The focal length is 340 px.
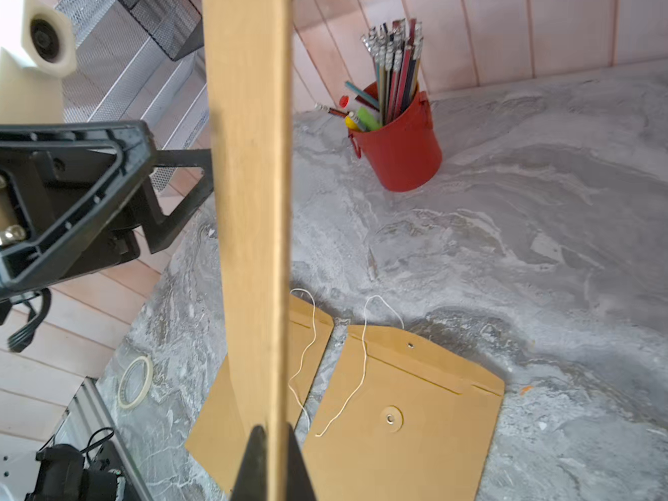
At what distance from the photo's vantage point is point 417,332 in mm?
409

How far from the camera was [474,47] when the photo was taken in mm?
539

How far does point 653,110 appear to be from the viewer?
1.348 feet

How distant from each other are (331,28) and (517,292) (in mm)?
491

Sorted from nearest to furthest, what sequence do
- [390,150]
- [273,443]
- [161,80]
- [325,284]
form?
[273,443] → [390,150] → [325,284] → [161,80]

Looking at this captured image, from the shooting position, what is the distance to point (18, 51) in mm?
136

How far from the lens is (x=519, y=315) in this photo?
14.63 inches

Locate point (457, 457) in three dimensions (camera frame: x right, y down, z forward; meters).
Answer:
(0.109, 0.176, 0.333)

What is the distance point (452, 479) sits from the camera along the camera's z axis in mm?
326

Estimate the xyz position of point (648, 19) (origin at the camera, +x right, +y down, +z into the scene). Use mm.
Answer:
(339, -238, 444)

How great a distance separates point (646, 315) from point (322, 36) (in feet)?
1.868

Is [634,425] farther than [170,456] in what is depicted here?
No

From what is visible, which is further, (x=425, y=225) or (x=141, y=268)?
(x=141, y=268)

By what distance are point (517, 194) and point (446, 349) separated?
0.622 feet

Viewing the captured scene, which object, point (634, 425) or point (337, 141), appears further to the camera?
point (337, 141)

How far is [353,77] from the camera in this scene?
660 millimetres

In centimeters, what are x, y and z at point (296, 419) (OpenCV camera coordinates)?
(-5.0, 19.9, 42.4)

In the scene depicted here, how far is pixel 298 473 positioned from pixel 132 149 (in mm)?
120

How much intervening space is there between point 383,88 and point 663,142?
272 mm

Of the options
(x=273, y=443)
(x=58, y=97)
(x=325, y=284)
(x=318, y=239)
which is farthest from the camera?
(x=318, y=239)

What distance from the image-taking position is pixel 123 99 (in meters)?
0.602

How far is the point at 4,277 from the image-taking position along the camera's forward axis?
11.6 cm

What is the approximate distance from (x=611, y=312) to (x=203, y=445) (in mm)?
497
